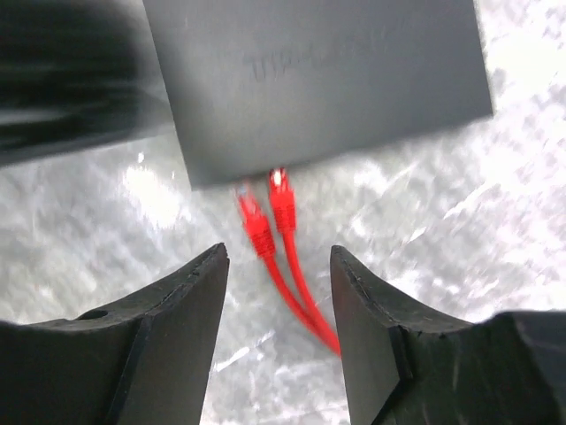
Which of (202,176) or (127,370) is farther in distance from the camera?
(202,176)

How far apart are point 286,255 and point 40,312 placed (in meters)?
0.144

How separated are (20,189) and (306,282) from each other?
16.7cm

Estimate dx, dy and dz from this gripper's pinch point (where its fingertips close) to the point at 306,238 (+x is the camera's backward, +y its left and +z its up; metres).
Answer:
(-0.052, -0.015, 0.002)

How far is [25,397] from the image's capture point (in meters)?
0.043

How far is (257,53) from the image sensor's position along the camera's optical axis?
0.165 meters

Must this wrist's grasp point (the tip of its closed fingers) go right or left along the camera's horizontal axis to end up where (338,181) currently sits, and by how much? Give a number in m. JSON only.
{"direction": "right", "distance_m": 0.033}

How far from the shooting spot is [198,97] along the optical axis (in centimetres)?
16.6

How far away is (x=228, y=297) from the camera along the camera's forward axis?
201 mm

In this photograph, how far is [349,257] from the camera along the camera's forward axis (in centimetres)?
12.5

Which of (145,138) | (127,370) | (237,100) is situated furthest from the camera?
(145,138)

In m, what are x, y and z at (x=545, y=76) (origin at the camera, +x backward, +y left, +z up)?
(-0.201, -0.150, 0.079)

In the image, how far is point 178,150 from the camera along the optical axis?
0.192m

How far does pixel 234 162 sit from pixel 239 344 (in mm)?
108

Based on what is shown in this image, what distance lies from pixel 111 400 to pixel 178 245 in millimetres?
140

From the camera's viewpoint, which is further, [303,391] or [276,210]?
[303,391]

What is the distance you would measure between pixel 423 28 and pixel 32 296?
0.829 feet

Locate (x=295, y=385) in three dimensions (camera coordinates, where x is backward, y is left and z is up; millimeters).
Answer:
(-208, -4, -105)

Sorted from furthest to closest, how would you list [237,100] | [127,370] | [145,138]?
[145,138] → [237,100] → [127,370]

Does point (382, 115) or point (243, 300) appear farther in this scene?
point (243, 300)

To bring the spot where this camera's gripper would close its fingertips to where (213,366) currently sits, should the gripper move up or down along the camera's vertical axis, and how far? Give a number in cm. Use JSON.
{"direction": "down", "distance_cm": 7.3}

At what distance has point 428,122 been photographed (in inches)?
6.82

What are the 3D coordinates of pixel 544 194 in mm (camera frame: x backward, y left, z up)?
(-208, -154, 10)

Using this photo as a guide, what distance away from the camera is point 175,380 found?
0.085 metres

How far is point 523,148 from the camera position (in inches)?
8.05

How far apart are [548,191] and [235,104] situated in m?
0.191

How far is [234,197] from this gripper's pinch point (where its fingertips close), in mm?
60
